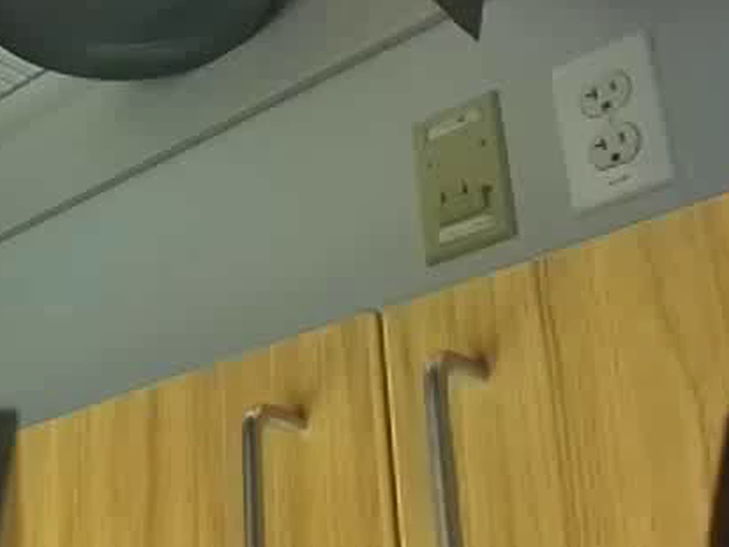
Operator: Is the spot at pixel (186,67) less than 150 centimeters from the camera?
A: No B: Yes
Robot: B
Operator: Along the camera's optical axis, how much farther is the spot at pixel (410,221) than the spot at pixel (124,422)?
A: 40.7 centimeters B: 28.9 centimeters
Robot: A
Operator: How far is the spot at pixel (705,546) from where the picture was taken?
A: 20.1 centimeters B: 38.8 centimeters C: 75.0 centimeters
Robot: B
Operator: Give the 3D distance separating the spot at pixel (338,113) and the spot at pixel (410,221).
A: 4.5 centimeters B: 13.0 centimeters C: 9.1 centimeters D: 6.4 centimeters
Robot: B
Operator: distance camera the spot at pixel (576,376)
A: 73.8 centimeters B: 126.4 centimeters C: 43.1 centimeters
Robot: C
